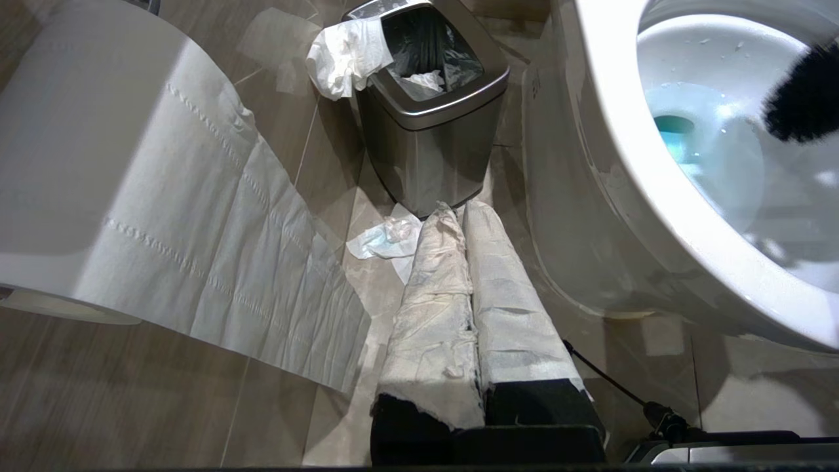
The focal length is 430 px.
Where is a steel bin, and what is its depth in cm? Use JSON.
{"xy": [432, 131], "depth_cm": 56.9}
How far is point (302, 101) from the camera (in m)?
0.53
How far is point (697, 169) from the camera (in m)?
0.58
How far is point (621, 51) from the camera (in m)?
0.42
